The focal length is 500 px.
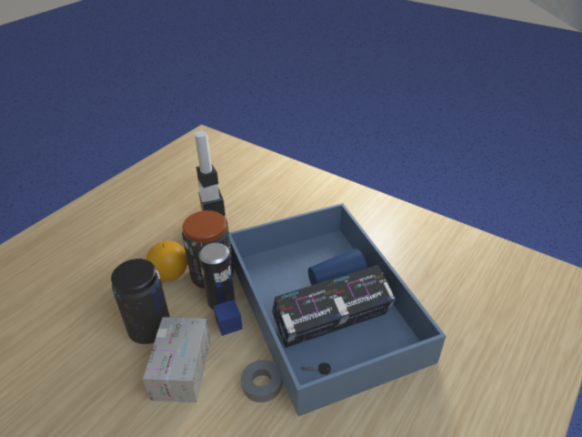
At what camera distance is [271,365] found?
0.845 meters

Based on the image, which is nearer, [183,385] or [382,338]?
[183,385]

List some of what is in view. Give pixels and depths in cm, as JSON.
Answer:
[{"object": "block", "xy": [207, 177], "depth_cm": 103.7}, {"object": "cylinder", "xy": [203, 151], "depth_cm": 100.3}, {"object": "can", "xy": [216, 274], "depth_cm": 89.3}]

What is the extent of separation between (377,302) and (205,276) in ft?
1.010

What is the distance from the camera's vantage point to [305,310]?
861 millimetres

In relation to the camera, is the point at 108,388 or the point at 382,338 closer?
the point at 108,388

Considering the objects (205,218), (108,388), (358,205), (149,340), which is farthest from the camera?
(358,205)

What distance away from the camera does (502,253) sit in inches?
42.16

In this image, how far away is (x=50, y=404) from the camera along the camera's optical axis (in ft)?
2.684

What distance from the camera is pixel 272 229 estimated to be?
1.053 meters

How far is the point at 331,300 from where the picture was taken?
87.6cm

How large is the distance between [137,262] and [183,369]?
196 millimetres

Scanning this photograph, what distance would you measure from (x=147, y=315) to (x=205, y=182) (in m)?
0.309

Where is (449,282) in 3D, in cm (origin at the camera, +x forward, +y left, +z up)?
(100.9, -31.8, -12.9)

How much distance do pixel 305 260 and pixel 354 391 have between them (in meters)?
0.318

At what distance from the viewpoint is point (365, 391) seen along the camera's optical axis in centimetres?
82.7

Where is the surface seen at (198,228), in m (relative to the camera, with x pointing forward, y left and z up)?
(0.934, 0.170, -0.018)

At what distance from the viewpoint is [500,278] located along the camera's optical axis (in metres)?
1.016
